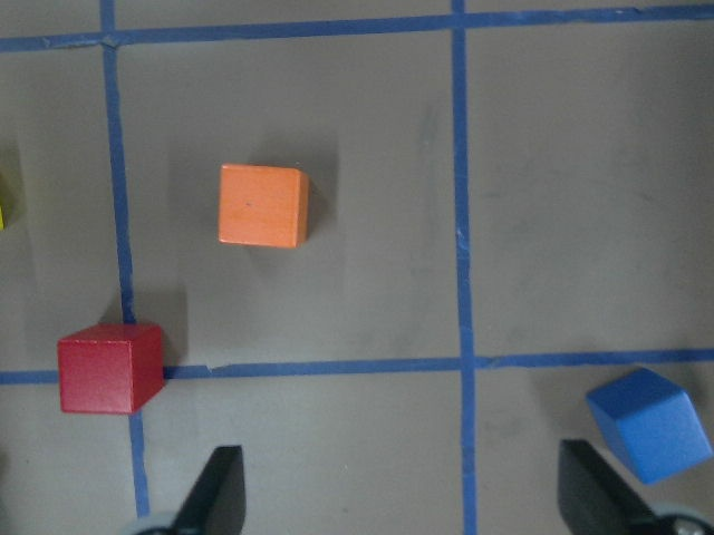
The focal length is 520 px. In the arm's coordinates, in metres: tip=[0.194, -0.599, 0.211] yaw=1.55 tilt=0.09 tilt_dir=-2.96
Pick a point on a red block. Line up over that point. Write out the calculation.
Red block: pixel (109, 362)
Spot straight below the gripper: (382, 339)
Offset right in the image ≈ -0.175 m
Offset up in the image ≈ -0.005 m
Image right, in the arm's axes = (cos(yaw), sin(yaw)) = (cos(1.55), sin(1.55)) = (0.021, 1.000)
Image up, in the arm's axes = (-sin(yaw), cos(yaw)) = (-1.000, 0.021)
Move = offset right × image right + offset up × image up = -0.175 × (0.021, 1.000) + (-0.005) × (-1.000, 0.021) = (0.001, -0.175) m
New position = tip + move = (0.194, -0.599) + (0.001, -0.175) = (0.195, -0.774) m
Distance to move = √(0.001² + (-0.175)²) = 0.175 m
Already lined up (within 0.02 m)? 0.175 ≥ 0.02, so no
